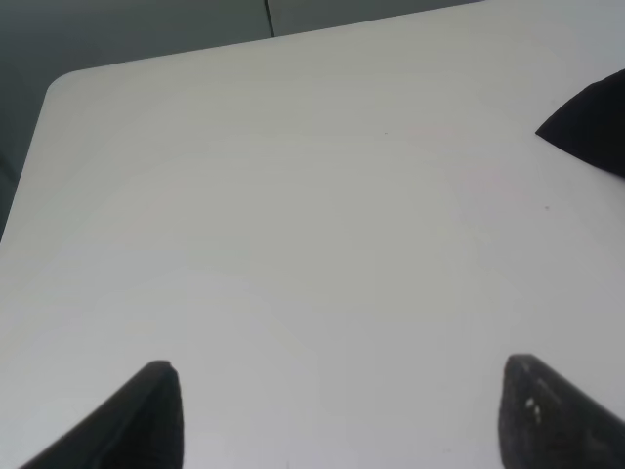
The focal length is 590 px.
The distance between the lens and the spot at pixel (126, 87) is 0.609m.
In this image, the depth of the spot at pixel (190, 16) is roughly 0.682m.
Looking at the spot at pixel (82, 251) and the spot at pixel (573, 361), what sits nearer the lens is the spot at pixel (573, 361).
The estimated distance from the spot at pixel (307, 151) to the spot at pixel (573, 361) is 0.264m.
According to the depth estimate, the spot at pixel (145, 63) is 0.629m from the camera.
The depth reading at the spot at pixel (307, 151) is 0.505m.
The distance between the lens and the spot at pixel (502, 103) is 0.505m.
